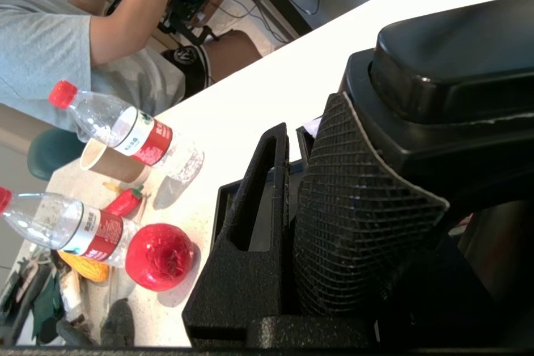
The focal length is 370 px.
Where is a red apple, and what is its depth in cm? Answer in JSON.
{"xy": [159, 257], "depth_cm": 42.2}
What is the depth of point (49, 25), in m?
0.766
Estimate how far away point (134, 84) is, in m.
1.014
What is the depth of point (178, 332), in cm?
43.2
